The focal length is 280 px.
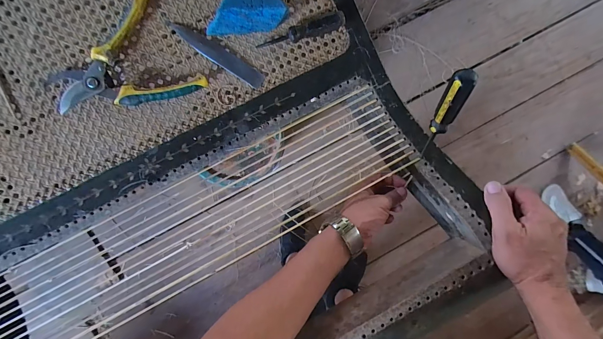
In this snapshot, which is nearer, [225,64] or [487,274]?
[487,274]

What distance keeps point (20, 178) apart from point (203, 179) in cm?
24.3

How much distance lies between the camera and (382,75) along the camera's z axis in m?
0.440

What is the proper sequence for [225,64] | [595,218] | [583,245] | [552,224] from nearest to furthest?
[552,224], [225,64], [583,245], [595,218]

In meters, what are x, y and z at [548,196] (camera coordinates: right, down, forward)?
(1.126, 0.121, 1.278)

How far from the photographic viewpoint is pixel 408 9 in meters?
1.214

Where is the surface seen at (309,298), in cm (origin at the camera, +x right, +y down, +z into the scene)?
(0.9, 15.8, 34.1)

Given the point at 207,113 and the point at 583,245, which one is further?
the point at 583,245

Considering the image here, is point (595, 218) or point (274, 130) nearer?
point (274, 130)

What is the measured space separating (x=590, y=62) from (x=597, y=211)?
0.712 meters

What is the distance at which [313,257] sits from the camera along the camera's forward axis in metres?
0.350

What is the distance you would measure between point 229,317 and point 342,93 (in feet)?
1.110

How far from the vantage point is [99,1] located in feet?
1.208

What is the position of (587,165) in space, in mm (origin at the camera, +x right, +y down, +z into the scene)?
(1276, -17, 1250)

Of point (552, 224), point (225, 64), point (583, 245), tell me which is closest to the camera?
point (552, 224)

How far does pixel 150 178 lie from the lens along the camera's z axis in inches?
16.03

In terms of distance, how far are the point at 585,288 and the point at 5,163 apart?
2.072 metres

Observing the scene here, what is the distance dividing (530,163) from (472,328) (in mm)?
855

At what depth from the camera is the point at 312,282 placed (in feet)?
1.129

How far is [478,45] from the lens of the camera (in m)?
1.254

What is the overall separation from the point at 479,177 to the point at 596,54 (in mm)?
809

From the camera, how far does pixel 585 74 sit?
52.01 inches

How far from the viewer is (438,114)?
1.020ft
